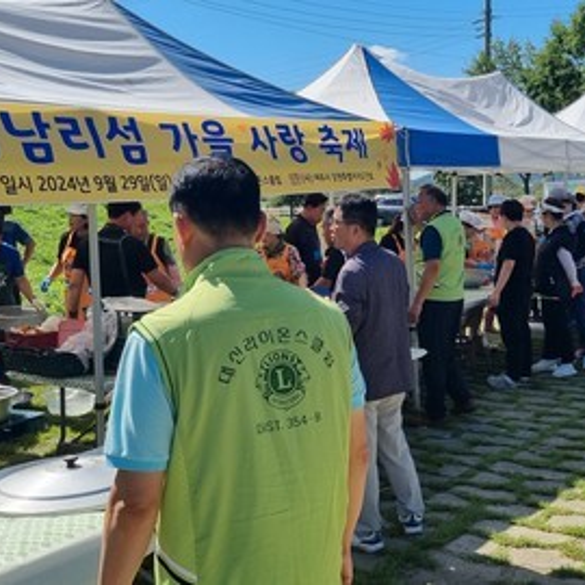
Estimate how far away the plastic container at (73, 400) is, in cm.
610.2
